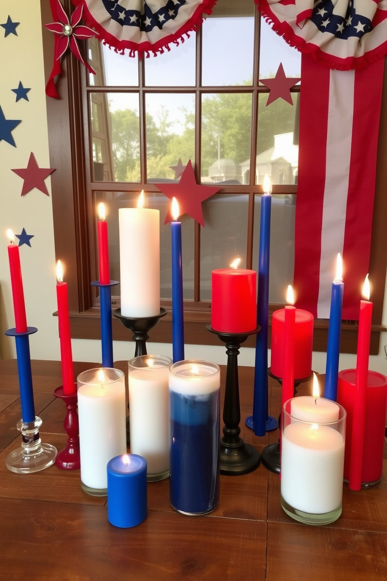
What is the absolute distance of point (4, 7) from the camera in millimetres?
1791

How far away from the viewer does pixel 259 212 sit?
6.29 feet

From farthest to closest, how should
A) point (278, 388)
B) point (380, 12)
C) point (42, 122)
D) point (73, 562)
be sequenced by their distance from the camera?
point (42, 122) → point (380, 12) → point (278, 388) → point (73, 562)

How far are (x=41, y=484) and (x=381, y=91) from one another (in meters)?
1.72

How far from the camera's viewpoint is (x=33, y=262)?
201cm

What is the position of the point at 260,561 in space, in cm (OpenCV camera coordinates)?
(8, 31, 51)

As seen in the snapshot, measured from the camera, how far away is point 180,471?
1.90 feet

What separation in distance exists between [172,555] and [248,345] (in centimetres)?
143

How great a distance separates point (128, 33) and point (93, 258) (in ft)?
3.02

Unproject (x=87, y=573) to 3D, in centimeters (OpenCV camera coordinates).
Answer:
(-12, 32, 49)

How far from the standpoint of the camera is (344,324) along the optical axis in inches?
73.7

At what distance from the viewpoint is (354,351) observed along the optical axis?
187 cm

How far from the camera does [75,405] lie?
697mm

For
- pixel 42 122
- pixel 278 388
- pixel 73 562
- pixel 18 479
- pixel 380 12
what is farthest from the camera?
pixel 42 122

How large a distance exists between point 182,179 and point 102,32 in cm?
62

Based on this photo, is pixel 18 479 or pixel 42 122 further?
pixel 42 122

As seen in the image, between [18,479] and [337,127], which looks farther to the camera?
[337,127]

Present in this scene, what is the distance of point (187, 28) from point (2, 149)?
0.93 meters

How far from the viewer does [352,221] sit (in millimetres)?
1771

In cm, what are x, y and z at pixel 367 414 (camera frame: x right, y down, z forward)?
(25, 18, 64)

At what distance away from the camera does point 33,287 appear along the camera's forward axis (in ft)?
6.68

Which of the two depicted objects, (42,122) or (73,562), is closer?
(73,562)

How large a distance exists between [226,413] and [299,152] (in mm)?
1350
